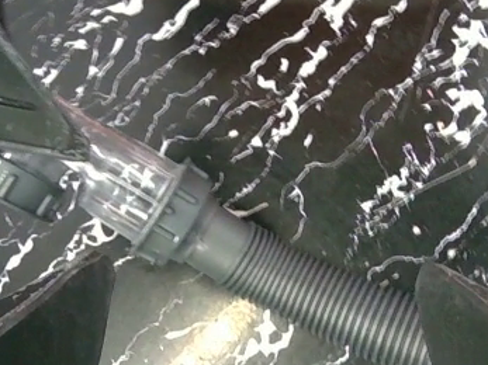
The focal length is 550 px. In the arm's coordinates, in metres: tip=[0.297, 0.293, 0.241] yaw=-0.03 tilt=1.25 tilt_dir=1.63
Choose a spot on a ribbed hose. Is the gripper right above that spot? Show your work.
Ribbed hose: pixel (348, 310)
Where the gripper would land: (347, 348)
Gap right in the image: about 0.002 m
Gap up in the image: about 0.020 m
Image right, in the arm's axes = (cos(yaw), sin(yaw)) = (cos(-0.03), sin(-0.03)) = (1.000, -0.030)
Image up, in the arm's axes = (-sin(yaw), cos(yaw)) = (0.030, 1.000)
Move = gap right * image right + gap up * image up = 0.002 * (1.000, -0.030) + 0.020 * (0.030, 1.000) = (0.003, 0.020) m
Target = tip + move = (0.297, 0.293) + (0.003, 0.020) = (0.300, 0.313) m
Distance to move = sqrt(0.003^2 + 0.020^2) = 0.02022 m
Lined up (within 0.02 m)? 0.02022 >= 0.02, so no
